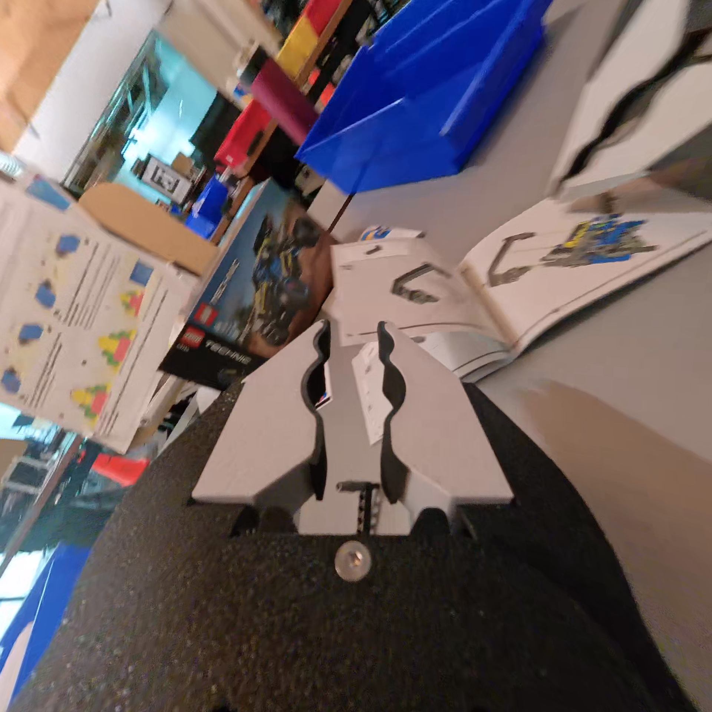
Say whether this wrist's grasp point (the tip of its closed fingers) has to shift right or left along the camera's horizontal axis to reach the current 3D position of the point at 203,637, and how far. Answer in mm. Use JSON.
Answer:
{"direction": "left", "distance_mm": 21}

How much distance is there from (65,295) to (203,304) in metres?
0.236

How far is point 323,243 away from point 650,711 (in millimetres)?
422

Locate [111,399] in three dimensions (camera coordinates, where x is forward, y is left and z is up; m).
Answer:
(0.437, 0.358, -0.064)

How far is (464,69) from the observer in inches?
16.59

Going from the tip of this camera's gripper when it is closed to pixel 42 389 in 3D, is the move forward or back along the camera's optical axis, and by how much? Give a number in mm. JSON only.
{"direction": "forward", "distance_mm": 273}

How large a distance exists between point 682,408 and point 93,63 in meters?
7.525

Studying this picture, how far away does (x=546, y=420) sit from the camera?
0.595 ft

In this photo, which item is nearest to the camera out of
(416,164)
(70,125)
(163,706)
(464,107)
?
(163,706)

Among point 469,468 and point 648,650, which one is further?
point 469,468

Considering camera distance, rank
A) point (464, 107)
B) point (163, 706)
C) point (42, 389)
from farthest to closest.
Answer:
point (42, 389) → point (464, 107) → point (163, 706)

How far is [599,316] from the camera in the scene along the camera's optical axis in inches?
7.28

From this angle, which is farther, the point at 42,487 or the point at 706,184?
the point at 42,487

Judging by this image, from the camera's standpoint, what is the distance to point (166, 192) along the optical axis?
221.0 cm

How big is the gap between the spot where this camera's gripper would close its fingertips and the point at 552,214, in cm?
19.1

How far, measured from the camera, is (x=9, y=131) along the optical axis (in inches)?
175.52

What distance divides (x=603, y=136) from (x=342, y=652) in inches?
9.89

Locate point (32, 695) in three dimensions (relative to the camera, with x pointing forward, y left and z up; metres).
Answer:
(0.040, 0.044, -0.046)

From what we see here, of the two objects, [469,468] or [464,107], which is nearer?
[469,468]

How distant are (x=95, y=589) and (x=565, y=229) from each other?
0.284 meters

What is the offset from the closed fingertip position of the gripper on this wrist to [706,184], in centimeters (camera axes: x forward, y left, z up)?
(2.2, -20.4, 8.6)

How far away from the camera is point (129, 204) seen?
1.341ft

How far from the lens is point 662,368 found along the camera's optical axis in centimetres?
15.5

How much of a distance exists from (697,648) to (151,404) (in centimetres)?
53.0

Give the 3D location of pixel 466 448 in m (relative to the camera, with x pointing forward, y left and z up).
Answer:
(0.075, -0.028, -0.023)

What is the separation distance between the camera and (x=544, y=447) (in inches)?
6.93

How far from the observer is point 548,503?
6.3cm
